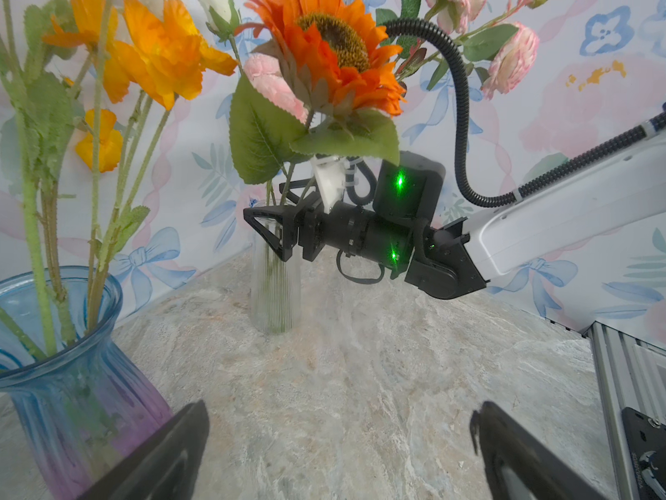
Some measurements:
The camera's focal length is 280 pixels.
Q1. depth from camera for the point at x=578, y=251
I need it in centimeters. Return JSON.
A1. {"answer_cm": 56.2}

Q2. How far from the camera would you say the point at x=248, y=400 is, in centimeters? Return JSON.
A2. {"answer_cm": 38.6}

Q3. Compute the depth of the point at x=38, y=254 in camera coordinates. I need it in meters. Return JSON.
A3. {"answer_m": 0.220}

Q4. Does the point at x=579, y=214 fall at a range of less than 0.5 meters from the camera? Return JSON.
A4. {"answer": true}

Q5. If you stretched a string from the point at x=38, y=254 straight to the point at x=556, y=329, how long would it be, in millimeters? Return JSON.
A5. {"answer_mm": 782}

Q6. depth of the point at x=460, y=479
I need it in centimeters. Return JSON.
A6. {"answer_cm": 33.5}

